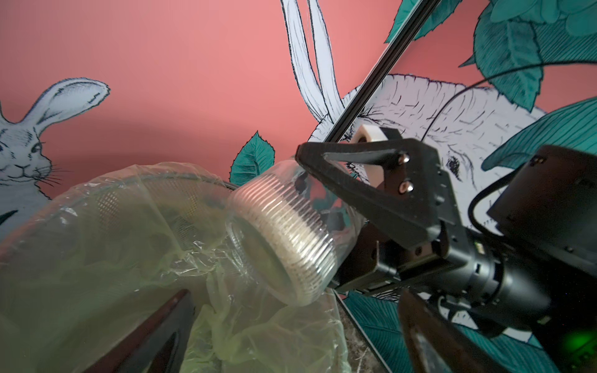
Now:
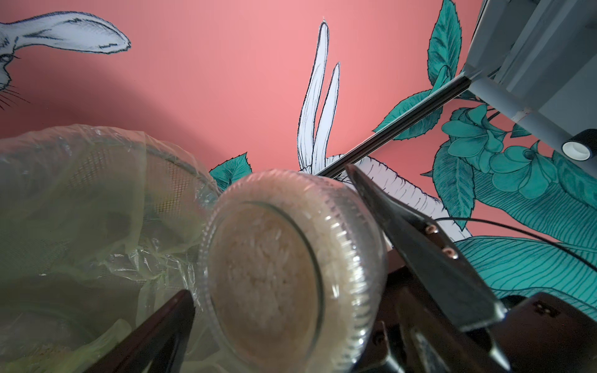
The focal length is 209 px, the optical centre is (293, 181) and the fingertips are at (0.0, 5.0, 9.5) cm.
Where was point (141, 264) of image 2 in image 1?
[197, 263]
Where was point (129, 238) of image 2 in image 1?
[174, 248]
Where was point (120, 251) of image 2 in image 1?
[177, 259]
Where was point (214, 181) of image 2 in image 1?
[225, 176]
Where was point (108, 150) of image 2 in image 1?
[112, 193]
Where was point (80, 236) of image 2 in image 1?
[140, 259]
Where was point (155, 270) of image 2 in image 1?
[209, 263]
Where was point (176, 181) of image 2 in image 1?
[186, 191]
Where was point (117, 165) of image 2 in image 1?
[126, 201]
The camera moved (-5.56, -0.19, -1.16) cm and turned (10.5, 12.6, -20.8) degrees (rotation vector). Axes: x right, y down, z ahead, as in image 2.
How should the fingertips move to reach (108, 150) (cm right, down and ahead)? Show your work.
Same point in image 1: (112, 193)
Lens distortion: small
Corrected for the turn = (112, 193) rotated by (-10.5, -12.6, 20.8) degrees = (15, 147)
Parallax in x = 15 - 108 = -93 px
Pixels from centre = 15 - 293 = -278 px
Depth = (focal length × move right - pixels from centre × move ahead) / parallax = (209 × (-5.56) - (-278) × (-1.16)) / (-93) = (-1162.04 - 322.48) / (-93) = -1484.52 / (-93) = 16.0 cm
Right of the camera ≈ -14.1 cm
Down from the camera ≈ -2.1 cm
Offset = (right, down, depth) - fingertips = (-14.1, -2.1, 16.0) - (0.0, 5.0, 9.5) = (-14.1, -7.1, 6.5) cm
Between the fingers? no
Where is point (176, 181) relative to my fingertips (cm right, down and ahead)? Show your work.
Same point in image 1: (186, 191)
Lens distortion: small
Corrected for the turn = (186, 191) rotated by (-10.5, -12.6, 20.8) degrees = (116, 179)
Parallax in x = 116 - 176 = -60 px
Pixels from centre = 116 - 293 = -177 px
Depth = (focal length × move right - pixels from centre × move ahead) / parallax = (209 × (-5.56) - (-177) × (-1.16)) / (-60) = (-1162.04 - 205.32) / (-60) = -1367.36 / (-60) = 22.8 cm
Right of the camera = (x - centre x) × depth / focal length = (176 - 293) × 22.8 / 209 = -12.8 cm
Down from the camera = (y - centre y) × depth / focal length = (181 - 181) × 22.8 / 209 = 0.0 cm
Offset = (right, down, depth) - fingertips = (-12.8, 0.0, 22.8) - (0.0, 5.0, 9.5) = (-12.8, -5.0, 13.3) cm
Between the fingers? no
